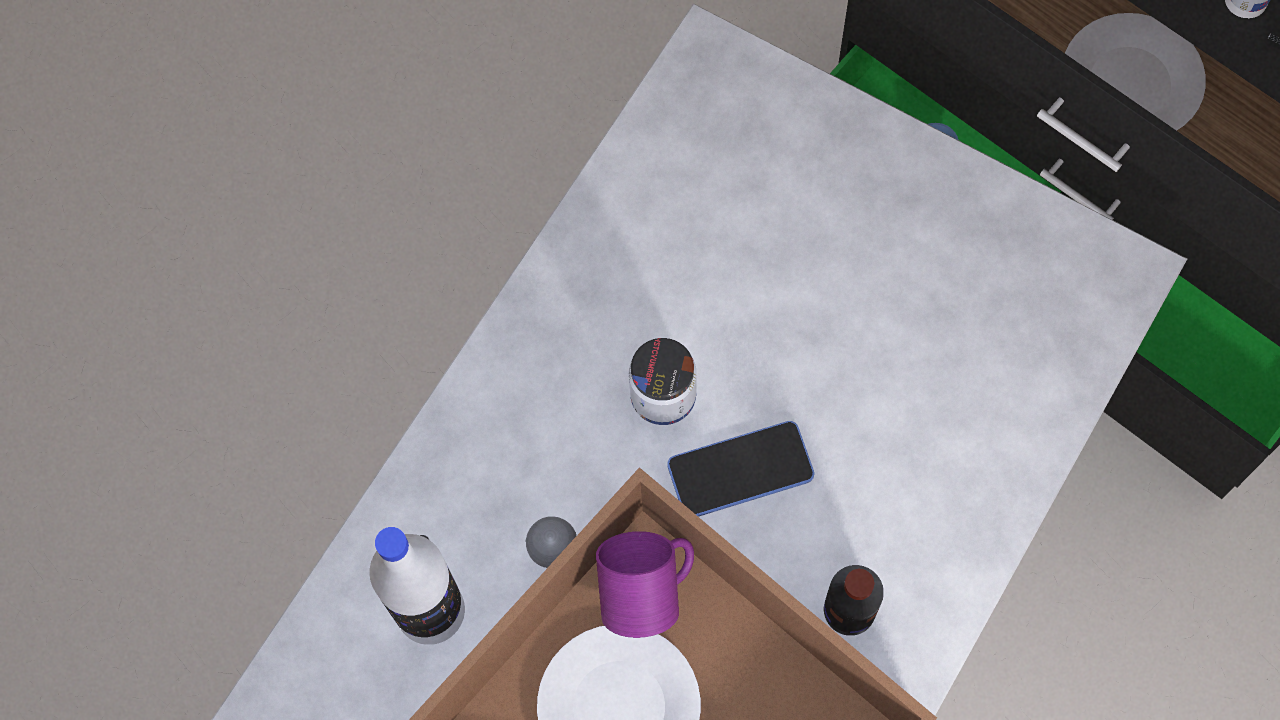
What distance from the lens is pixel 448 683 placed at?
1.962 metres

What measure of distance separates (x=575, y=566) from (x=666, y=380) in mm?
224

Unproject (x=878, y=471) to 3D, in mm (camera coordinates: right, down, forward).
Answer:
(266, 124, 2152)

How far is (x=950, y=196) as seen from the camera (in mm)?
2262

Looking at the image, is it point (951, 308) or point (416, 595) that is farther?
point (951, 308)

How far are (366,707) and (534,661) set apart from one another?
187mm

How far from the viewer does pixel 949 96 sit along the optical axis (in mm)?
2739

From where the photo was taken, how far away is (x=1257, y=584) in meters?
2.883

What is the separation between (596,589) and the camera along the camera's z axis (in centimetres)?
211.1

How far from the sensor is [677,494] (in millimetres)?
2140

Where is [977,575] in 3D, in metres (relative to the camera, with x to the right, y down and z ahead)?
(0.369, 0.236, 2.109)

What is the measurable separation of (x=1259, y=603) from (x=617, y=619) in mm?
1271

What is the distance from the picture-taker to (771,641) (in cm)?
208.7

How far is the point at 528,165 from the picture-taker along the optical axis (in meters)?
3.144

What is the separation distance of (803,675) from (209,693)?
1146 millimetres

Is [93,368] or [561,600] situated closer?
[561,600]

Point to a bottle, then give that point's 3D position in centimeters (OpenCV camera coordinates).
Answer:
[416,586], at (-22.1, 22.4, 190.2)
